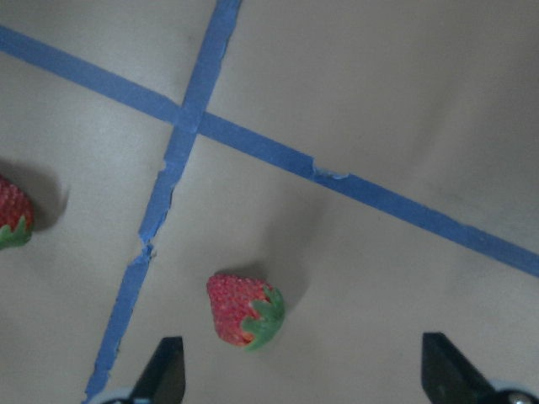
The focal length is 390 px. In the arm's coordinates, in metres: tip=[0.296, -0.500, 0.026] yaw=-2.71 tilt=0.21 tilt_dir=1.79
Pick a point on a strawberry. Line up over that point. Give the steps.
Strawberry: pixel (248, 307)
Going straight down, the gripper lands at: (299, 302)
Error right in the picture ≈ -0.021 m
Error up in the picture ≈ 0.013 m
Picture right, in the arm's axes = (cos(yaw), sin(yaw)) = (cos(-2.71), sin(-2.71)) = (-0.908, -0.418)
Picture up, in the arm's axes = (-sin(yaw), cos(yaw)) = (0.418, -0.908)
Move = error right * picture right + error up * picture up = -0.021 * (-0.908, -0.418) + 0.013 * (0.418, -0.908) = (0.025, -0.003) m
Target = tip + move = (0.296, -0.500) + (0.025, -0.003) = (0.321, -0.503) m
Length of the move = sqrt(0.025^2 + (-0.003)^2) = 0.025 m
Lined up before moving (within 0.02 m)? 0.025 >= 0.02, so no
